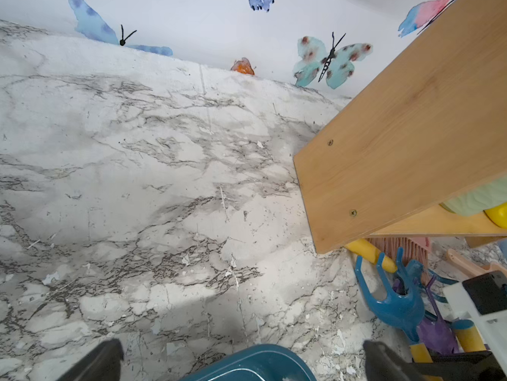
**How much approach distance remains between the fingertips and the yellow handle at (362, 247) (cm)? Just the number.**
22

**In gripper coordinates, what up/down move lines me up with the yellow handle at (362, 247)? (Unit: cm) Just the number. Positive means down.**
11

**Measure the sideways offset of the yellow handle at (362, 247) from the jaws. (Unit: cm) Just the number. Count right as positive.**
16

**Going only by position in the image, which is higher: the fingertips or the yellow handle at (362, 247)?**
the yellow handle at (362, 247)

